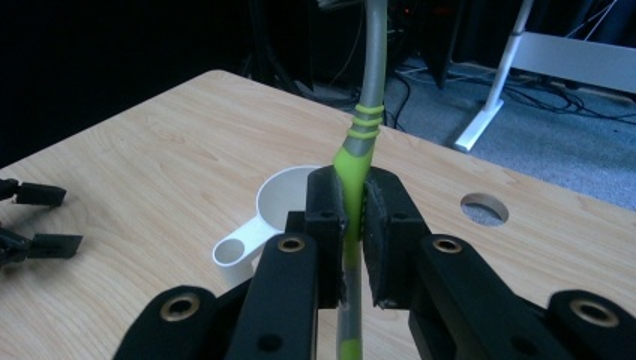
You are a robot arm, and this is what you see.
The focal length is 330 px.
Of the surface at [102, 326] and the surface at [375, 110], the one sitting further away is the surface at [102, 326].
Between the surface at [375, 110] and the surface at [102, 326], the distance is 12 in.
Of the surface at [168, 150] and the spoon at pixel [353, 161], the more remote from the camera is the surface at [168, 150].
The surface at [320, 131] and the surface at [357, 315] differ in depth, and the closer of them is the surface at [357, 315].
